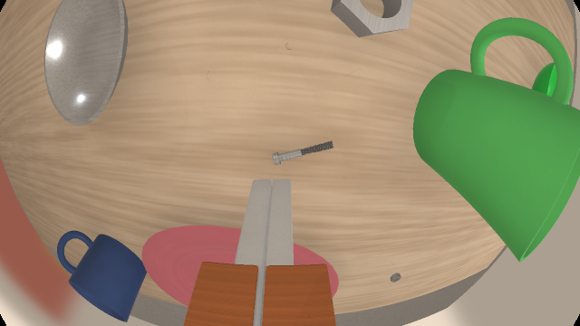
Looking at the nut @ column 371, row 23 and the bolt @ column 300, row 151, what sits nearer the lens is the nut.
Of the bowl @ column 94, row 61 and the mug @ column 488, row 141, the more distant from the viewpoint is the bowl.
The picture puts pixel column 345, row 56 at a depth of 10.2 cm.
The distance from the camera to pixel column 447, row 215 is 17.2 cm.
Pixel column 112, row 23 is at a depth of 7.4 cm.
Between pixel column 448, row 91 and pixel column 466, row 246, the greater distance from the camera belongs to pixel column 466, row 246.
Of pixel column 454, row 199 and pixel column 457, row 40, the one farther from the camera is pixel column 454, row 199.
